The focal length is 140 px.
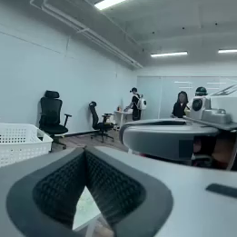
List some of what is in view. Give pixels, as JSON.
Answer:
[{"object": "white perforated basket", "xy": [2, 140]}]

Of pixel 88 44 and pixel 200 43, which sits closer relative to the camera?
pixel 88 44

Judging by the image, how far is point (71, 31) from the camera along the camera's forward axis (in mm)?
2986

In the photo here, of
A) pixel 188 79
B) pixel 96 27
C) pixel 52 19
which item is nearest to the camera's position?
pixel 52 19

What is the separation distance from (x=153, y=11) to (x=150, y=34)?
58.22 inches

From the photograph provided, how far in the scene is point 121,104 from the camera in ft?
18.994

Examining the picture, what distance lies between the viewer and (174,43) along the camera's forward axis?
16.067ft

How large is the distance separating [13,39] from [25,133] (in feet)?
8.241

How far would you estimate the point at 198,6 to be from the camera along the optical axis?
2788 mm

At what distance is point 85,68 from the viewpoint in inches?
146.56

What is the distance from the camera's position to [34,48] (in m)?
2.289

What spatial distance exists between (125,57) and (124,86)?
1360 millimetres

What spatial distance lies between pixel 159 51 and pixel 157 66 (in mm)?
677

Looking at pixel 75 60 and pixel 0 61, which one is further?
pixel 75 60

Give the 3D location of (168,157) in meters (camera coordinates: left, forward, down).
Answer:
(-0.050, 0.144, 0.040)

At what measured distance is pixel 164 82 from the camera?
5642mm

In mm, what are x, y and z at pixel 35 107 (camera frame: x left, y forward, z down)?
(1817, 2712, -167)

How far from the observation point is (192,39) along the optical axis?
4.478m
